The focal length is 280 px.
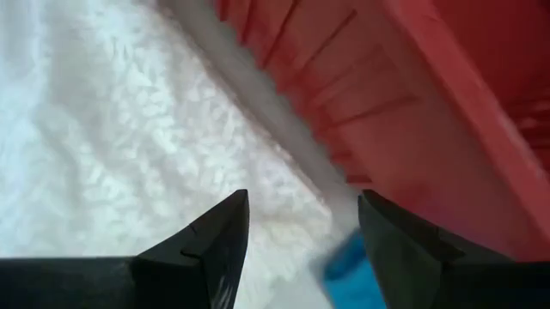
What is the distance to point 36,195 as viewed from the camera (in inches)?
8.41

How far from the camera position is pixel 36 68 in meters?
0.22

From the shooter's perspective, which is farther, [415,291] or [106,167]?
[106,167]

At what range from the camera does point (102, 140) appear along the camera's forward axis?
0.23 meters

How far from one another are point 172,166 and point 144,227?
0.183ft

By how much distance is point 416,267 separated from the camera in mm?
67

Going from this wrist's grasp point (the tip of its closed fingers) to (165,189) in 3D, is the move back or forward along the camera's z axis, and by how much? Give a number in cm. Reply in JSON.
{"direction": "forward", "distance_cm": 12.7}

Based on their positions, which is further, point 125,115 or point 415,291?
point 125,115

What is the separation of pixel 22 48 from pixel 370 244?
0.29 metres

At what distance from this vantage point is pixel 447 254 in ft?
0.20

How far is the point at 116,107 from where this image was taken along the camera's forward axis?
23.2 centimetres

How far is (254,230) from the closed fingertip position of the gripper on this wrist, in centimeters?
15.5

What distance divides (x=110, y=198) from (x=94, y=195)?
0.01 m

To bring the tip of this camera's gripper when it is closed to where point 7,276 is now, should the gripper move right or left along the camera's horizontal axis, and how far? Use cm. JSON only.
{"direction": "left", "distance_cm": 4.6}

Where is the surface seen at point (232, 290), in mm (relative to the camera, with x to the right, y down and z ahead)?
(-13, 40, 83)

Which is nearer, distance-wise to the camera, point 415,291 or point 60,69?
point 415,291

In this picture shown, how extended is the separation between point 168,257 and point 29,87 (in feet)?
0.82

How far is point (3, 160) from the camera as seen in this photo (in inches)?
8.23

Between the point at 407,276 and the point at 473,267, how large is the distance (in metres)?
0.02

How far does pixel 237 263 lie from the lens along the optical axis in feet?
0.28

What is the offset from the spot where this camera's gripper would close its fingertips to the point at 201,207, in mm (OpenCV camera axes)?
(-76, 26, 133)

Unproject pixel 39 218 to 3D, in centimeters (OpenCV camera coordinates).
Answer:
(-18.3, 4.8, 21.3)

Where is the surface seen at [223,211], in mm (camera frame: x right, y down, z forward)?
(-16, 17, 84)

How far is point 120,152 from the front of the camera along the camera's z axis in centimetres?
23.0

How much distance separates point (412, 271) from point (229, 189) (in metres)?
0.20
